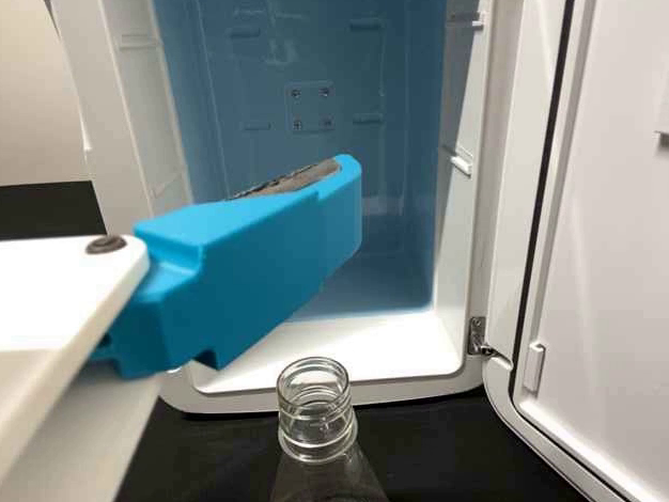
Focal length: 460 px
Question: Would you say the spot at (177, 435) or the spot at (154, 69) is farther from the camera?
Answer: The spot at (177, 435)

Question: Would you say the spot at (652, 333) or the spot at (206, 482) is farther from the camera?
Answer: The spot at (206, 482)

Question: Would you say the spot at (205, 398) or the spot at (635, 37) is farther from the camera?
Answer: The spot at (205, 398)

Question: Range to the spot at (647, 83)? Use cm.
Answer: Approximately 19.9 cm

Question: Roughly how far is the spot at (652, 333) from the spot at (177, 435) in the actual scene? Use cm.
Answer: Approximately 32.7 cm

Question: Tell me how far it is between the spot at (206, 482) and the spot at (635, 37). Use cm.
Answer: Approximately 36.0 cm

